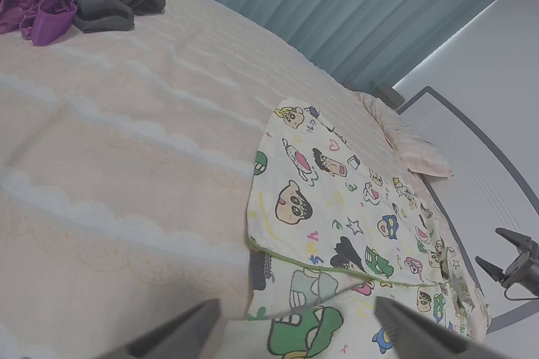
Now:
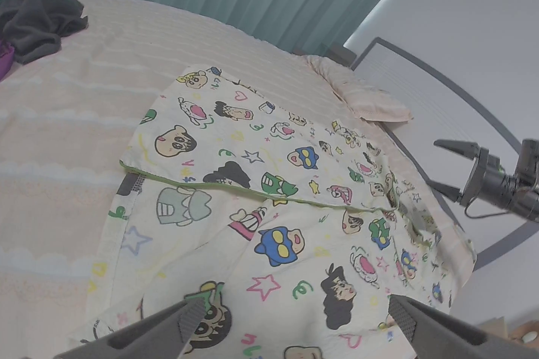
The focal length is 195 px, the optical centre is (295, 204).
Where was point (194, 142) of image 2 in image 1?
[309, 206]
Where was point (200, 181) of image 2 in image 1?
[328, 265]
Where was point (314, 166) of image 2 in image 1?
[395, 236]
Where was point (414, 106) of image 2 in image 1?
[456, 163]
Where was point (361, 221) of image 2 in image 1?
[428, 297]
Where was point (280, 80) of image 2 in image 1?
[348, 122]
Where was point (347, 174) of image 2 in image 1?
[415, 244]
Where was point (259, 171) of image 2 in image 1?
[362, 245]
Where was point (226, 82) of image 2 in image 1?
[321, 126]
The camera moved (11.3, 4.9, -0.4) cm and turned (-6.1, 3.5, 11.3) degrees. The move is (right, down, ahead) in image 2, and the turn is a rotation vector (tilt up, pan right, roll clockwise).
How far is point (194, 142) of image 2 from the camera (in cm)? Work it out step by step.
Same point in image 1: (309, 206)
Lens distortion: too large to triangulate
Depth by eye ≈ 19.7 cm
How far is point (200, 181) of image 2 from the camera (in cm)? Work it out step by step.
Same point in image 1: (328, 265)
Lens distortion: too large to triangulate
Depth by eye ≈ 17.0 cm
